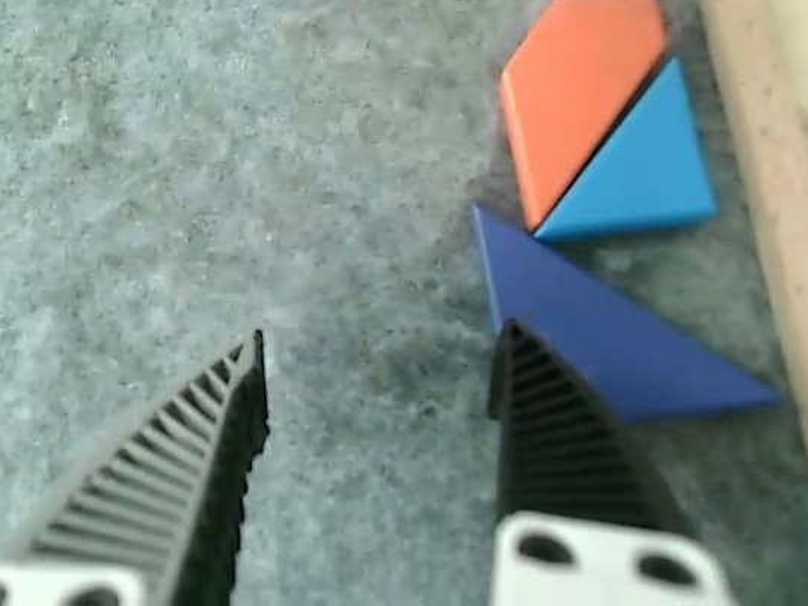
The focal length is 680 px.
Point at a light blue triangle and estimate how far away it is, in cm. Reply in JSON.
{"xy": [638, 162], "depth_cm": 13.7}
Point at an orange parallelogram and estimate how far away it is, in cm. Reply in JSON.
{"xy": [585, 65], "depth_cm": 14.5}
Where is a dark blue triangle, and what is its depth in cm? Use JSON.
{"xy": [615, 336], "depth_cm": 13.0}
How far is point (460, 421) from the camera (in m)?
0.143
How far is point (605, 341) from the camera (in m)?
0.131
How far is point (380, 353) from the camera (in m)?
0.150
